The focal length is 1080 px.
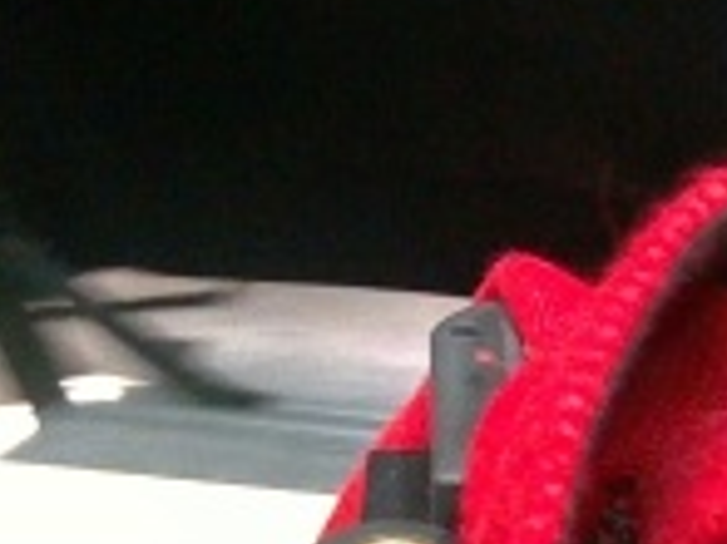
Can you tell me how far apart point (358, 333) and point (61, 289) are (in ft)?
1.494

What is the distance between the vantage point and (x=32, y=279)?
5.132ft

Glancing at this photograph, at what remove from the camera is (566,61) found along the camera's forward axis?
46.45 inches

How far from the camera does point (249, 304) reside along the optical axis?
184.8 cm

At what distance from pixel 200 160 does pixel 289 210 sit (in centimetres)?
13.9

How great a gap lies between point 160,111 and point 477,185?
0.444m

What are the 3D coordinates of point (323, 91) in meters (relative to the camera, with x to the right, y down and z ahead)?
(-0.045, -0.218, 1.340)

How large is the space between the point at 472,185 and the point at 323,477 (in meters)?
0.440

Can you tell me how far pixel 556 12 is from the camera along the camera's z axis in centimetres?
115.2

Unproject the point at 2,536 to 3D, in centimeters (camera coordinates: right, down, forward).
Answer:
(-18.0, 13.3, 54.1)

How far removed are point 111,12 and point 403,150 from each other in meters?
0.409

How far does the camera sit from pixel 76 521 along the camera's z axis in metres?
0.539

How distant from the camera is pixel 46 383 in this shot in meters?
1.653

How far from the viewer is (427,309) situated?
1733mm

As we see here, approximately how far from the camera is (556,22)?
45.54 inches

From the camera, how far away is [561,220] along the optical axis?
1.294 metres

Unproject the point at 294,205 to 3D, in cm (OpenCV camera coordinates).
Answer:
(-9.0, -8.7, 146.5)
